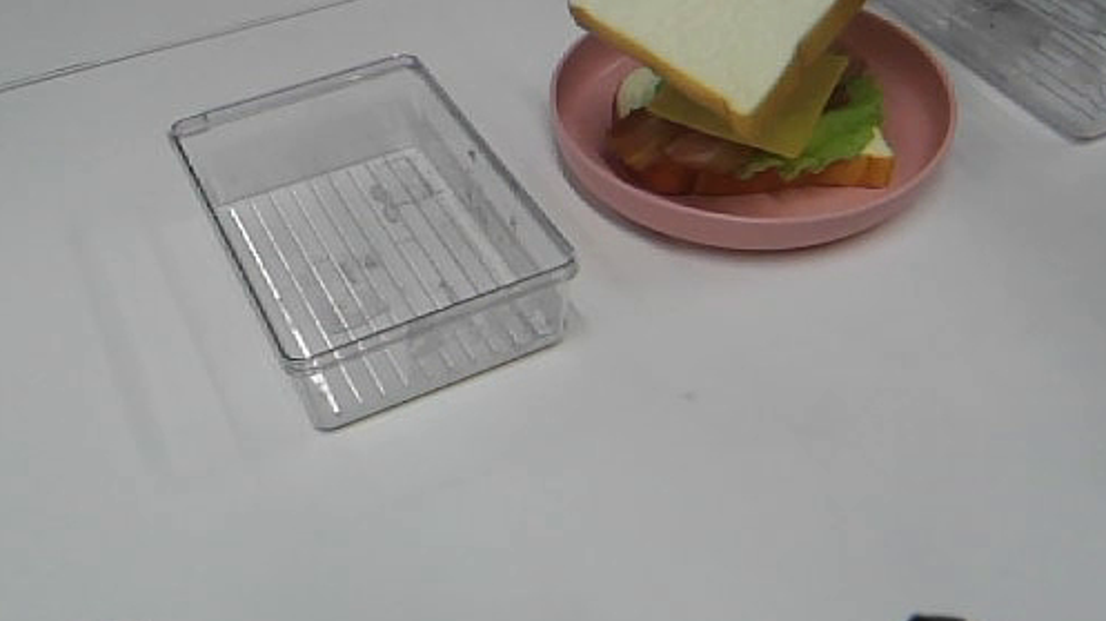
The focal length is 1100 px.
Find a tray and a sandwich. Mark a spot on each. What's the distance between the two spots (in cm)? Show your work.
Tray: pixel (401, 268), depth: about 54.0 cm
Sandwich: pixel (742, 101), depth: about 46.9 cm
Difference in the image plane: about 16.5 cm
Depth difference = 54.0 - 46.9 = 7.1 cm
Distance = sqrt(difference in the image plane^2 + depth difference^2) = sqrt(16.5^2 + 7.1^2) = 18.0 cm
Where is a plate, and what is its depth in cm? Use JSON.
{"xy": [920, 107], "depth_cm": 58.1}
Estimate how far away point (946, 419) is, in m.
0.46
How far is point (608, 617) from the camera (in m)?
0.41
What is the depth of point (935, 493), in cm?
43.8
